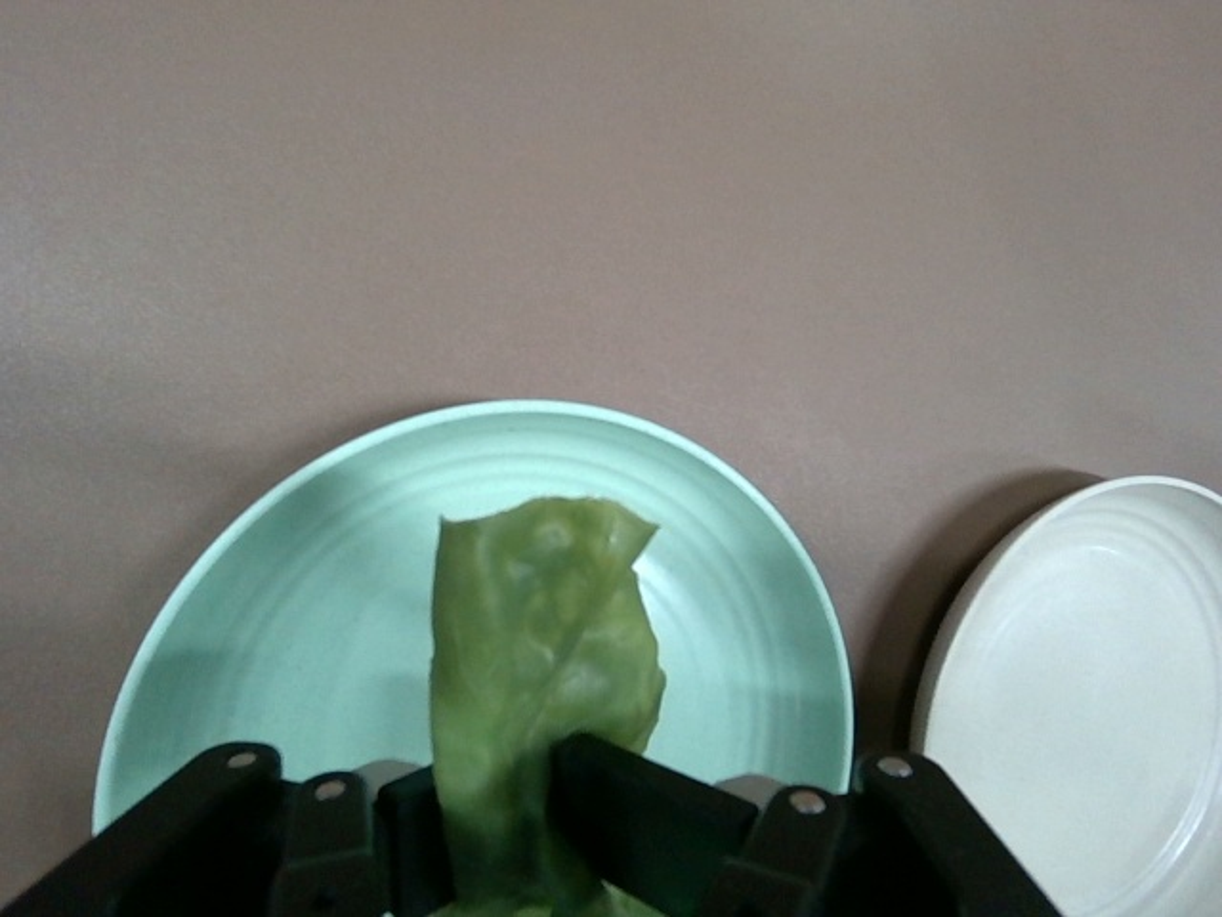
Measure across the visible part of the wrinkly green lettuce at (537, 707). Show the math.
True size ≈ 4.0 cm
Edges: (430, 707), (657, 707)
Apparent size = 657 − 430 = 227 px
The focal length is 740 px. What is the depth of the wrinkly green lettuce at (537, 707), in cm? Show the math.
Depth = focal length × true size / apparent size = 740 × 4.0 / 227 = 13.0 cm
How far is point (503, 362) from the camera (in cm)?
21.7
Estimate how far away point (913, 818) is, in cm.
9.9
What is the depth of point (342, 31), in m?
0.200
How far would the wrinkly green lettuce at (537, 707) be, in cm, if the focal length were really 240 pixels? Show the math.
Depth = focal length × true size / apparent size = 240 × 4.0 / 227 = 4.2 cm
